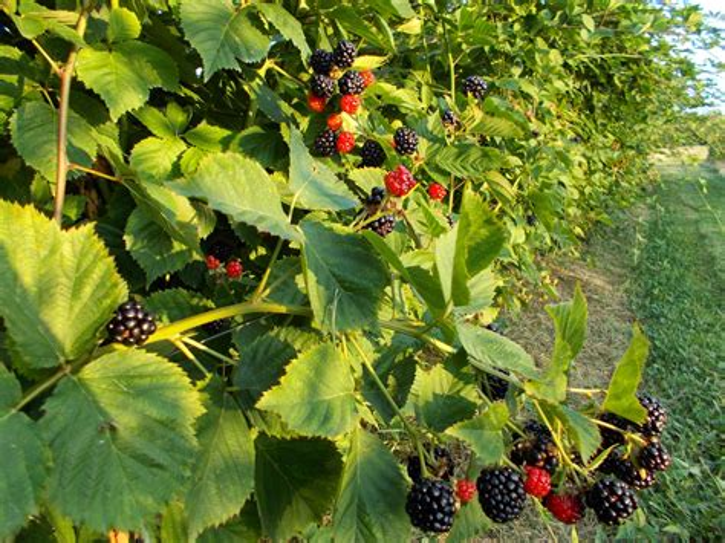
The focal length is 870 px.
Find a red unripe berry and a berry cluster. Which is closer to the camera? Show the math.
Red unripe berry: at (565, 507), depth ≈ 40.3 cm
Berry cluster: at (326, 91), depth ≈ 55.8 cm
Depths: 40.3 < 55.8
Closer: red unripe berry
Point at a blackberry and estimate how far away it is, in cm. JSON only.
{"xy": [432, 505], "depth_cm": 37.0}
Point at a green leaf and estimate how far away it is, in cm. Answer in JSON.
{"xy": [120, 439], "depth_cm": 33.4}
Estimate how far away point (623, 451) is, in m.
0.40
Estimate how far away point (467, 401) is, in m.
0.40
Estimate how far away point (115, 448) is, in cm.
33.2
